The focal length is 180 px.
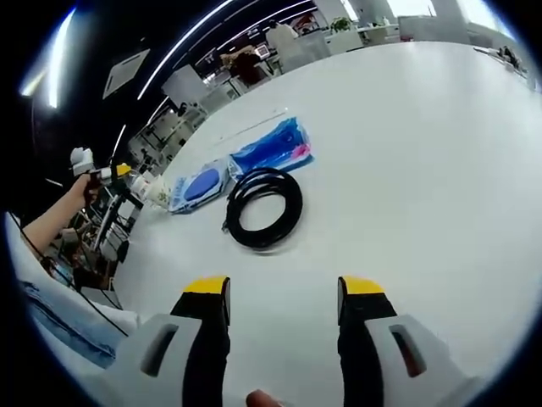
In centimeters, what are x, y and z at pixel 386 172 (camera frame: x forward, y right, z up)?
(16.3, 11.3, 2.8)

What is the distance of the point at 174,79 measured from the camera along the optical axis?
3802 millimetres

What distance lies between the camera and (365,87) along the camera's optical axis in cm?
29.4

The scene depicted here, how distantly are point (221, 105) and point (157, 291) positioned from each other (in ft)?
9.675

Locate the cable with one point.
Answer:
(295,208)

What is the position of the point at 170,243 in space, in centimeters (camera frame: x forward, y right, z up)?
(30.8, -22.1, -9.2)

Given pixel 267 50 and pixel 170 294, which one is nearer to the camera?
pixel 170 294

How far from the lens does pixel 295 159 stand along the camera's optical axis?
0.247 metres

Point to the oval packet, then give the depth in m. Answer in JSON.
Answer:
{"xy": [199, 186], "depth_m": 0.356}

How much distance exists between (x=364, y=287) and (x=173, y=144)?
4827 millimetres

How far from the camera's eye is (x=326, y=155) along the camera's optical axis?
228 millimetres

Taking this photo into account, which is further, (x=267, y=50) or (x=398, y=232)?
(x=267, y=50)

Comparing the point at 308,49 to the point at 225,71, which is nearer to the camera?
the point at 308,49

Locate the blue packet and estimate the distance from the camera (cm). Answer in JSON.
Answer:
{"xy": [273, 148], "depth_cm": 27.4}

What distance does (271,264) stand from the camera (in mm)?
171

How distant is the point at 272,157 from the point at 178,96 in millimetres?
5743

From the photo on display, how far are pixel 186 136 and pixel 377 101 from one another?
4537mm

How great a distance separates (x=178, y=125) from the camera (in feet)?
11.928

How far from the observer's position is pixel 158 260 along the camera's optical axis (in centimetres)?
29.8

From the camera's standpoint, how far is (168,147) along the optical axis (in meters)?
3.927
